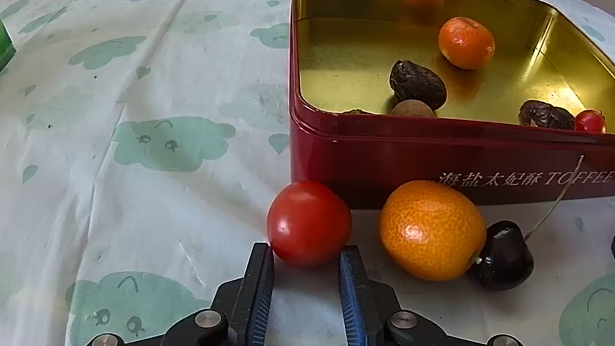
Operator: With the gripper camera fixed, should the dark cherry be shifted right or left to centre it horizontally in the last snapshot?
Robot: Left
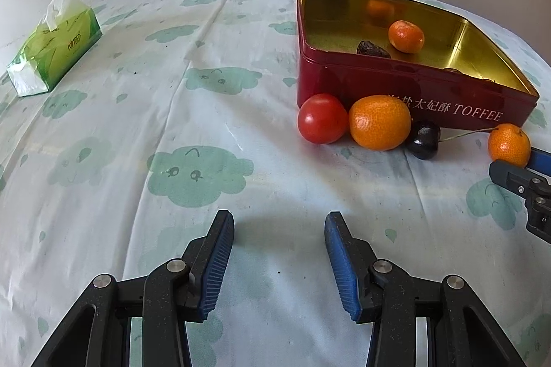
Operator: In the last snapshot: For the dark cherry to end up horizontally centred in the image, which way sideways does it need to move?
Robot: Left
